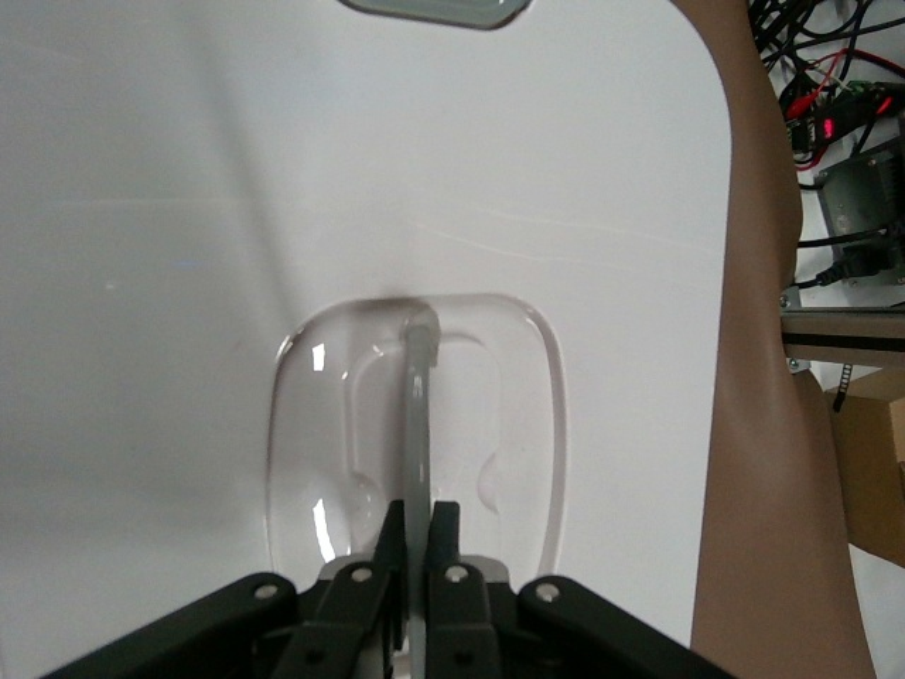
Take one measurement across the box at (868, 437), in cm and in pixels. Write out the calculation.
True size: about 17.7 cm
Opposite edges: (868, 375), (868, 550)
Apparent size = 550 - 375 = 175 px
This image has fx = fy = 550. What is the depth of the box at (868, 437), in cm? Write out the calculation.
Depth = focal length * true size / apparent size = 550 * 17.7 / 175 = 55.6 cm
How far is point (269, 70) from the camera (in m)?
0.133
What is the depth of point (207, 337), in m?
0.142
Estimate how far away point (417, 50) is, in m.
0.144
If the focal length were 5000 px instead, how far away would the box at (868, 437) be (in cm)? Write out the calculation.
Depth = focal length * true size / apparent size = 5000 * 17.7 / 175 = 505.7 cm
